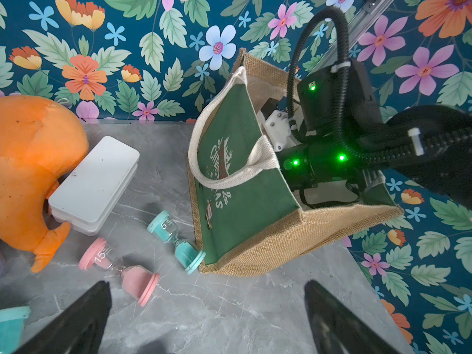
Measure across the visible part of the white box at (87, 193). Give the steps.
True size ≈ 13.9 cm
Edge pixels: (69, 222), (121, 142)
Size in the image = √((121 - 69)² + (222 - 142)²) = 95 px
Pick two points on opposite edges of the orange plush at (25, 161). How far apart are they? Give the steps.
True size ≈ 18.2 cm
Edge pixels: (2, 240), (44, 98)
Size in the image = √((44 - 2)² + (240 - 98)²) = 148 px
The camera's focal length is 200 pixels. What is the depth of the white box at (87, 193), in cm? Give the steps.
Depth = focal length × true size / size in the image = 200 × 13.9 / 95 = 29.3 cm
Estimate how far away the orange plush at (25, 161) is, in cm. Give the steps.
Depth = focal length × true size / size in the image = 200 × 18.2 / 148 = 24.6 cm
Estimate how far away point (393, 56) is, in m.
0.462
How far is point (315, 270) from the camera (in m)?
0.460
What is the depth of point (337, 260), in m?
0.509
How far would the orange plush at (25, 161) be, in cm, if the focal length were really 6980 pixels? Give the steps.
Depth = focal length × true size / size in the image = 6980 × 18.2 / 148 = 858.4 cm
